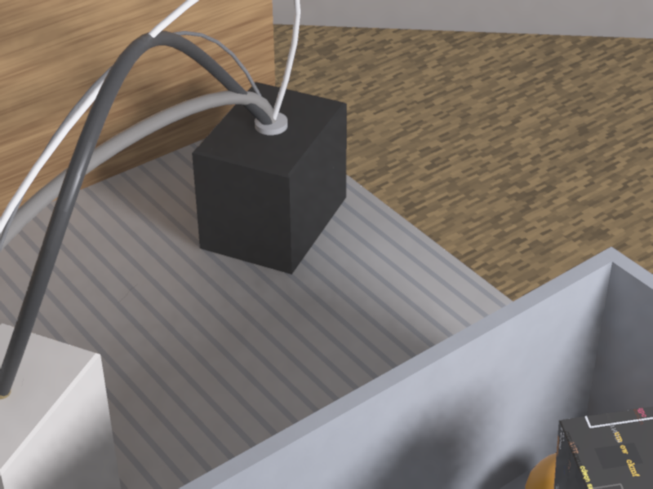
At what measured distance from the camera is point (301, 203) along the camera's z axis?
111.8 cm

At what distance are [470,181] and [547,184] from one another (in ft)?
0.519

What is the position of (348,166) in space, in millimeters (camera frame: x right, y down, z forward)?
(47, -164, 2844)

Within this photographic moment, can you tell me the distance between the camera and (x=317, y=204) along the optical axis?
3.788 ft

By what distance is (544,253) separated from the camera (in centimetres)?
261.9

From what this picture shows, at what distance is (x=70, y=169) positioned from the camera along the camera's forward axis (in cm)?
73.4

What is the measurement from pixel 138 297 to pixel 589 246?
1.654m

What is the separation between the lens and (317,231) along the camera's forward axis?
1.172 metres

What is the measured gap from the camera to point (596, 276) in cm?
88.7

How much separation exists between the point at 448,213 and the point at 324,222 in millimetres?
1554

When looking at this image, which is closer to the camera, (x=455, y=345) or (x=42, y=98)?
(x=455, y=345)

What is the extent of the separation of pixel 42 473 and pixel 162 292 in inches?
12.50

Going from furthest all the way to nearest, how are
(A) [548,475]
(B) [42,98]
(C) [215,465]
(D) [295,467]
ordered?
1. (B) [42,98]
2. (C) [215,465]
3. (A) [548,475]
4. (D) [295,467]

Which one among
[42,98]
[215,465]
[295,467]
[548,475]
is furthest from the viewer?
[42,98]

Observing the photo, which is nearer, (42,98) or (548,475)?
(548,475)

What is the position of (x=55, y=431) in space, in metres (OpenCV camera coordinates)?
(-0.167, 0.115, 0.831)

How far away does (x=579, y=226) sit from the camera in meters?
2.683

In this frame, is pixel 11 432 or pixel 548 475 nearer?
pixel 11 432

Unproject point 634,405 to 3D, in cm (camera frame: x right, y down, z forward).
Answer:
(21.3, 11.1, 93.2)

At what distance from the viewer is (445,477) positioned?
899 millimetres

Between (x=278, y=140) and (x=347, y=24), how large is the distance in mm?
2228

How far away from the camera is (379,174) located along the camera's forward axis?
111.07 inches

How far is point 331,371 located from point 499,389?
0.202 metres
